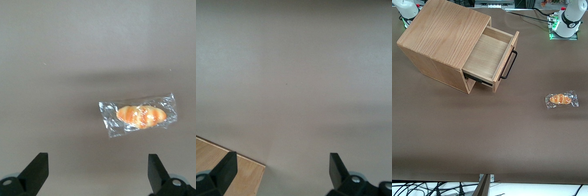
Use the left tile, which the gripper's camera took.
### How far must you still advance to be level with the roll at 139,116?
[a] 27.0 centimeters
[b] 15.2 centimeters
[c] 48.1 centimeters
[a] 27.0 centimeters

### I'm aiming for the roll at 139,116: left or right from here?
[a] right
[b] left
[a] right

